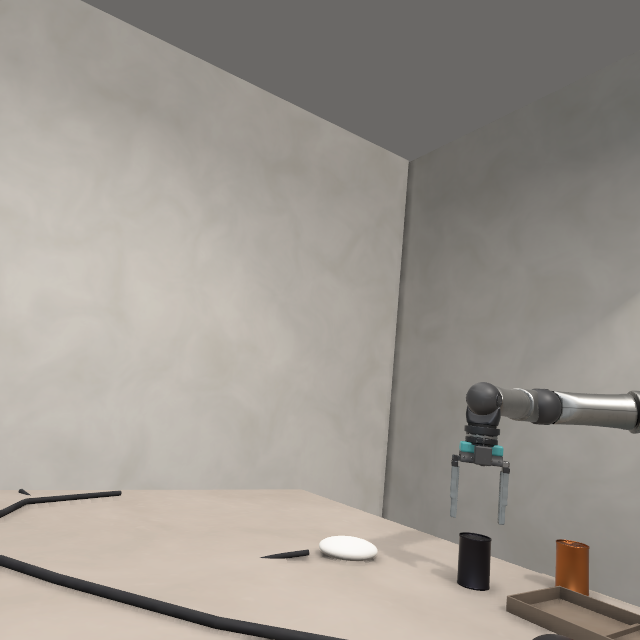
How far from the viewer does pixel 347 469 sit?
11.966 feet

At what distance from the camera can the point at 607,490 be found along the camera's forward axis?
254.4cm

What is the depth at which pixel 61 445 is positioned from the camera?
262.6 centimetres

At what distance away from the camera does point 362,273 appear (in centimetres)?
389.1

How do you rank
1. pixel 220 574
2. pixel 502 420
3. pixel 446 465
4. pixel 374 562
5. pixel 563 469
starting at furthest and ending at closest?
pixel 446 465 → pixel 502 420 → pixel 563 469 → pixel 374 562 → pixel 220 574

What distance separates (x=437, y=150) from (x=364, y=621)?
3865 millimetres

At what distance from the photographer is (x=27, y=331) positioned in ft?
8.480

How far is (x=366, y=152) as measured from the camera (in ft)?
13.209

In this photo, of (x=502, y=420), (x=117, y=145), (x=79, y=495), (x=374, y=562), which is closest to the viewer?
(x=374, y=562)

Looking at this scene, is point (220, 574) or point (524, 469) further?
point (524, 469)

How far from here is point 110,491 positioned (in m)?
1.438

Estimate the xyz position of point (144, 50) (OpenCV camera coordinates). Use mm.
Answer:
(-1070, -1643, 3066)

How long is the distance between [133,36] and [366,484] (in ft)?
11.001

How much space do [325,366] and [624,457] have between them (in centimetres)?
188.2

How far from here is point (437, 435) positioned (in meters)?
3.514

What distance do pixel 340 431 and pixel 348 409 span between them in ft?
0.562

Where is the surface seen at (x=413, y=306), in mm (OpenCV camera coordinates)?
(734, -106, 3949)

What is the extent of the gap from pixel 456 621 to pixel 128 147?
2.954 m

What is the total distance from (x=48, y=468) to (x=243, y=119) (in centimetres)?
244.3

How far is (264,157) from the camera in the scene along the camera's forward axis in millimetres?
3482

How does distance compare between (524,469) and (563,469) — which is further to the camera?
(524,469)

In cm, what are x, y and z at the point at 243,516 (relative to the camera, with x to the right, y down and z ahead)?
(-20.6, 53.0, 135.7)
